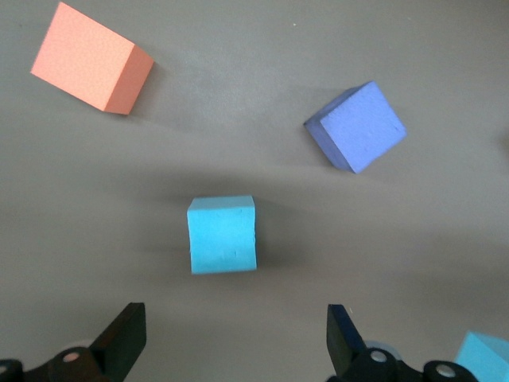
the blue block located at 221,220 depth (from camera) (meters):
0.27
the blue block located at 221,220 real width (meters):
0.06
